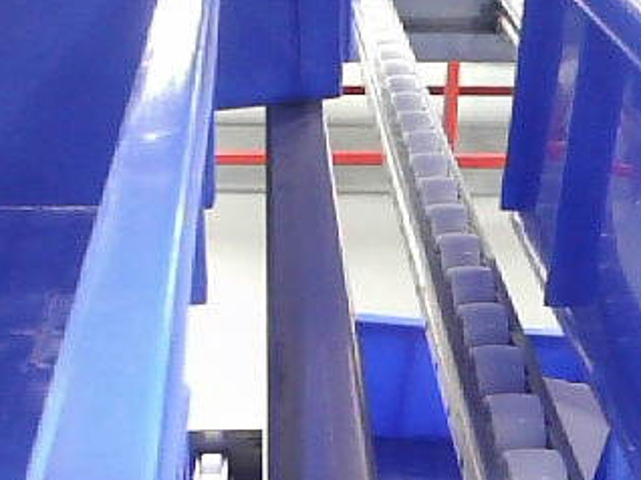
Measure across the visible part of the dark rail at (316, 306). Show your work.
Physical size ≈ 3.8 cm
Edge pixels: (266, 311), (349, 303)
Size in the image = √((349 − 266)² + (311 − 303)²) = 83 px
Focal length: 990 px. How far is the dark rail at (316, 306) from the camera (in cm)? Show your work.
Distance = focal length × physical size / size in the image = 990 × 3.8 / 83 = 45.3 cm
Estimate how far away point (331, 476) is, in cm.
35.6
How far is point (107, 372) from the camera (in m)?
0.156
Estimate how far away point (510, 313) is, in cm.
51.0
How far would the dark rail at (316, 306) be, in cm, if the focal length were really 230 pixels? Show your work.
Distance = focal length × physical size / size in the image = 230 × 3.8 / 83 = 10.5 cm
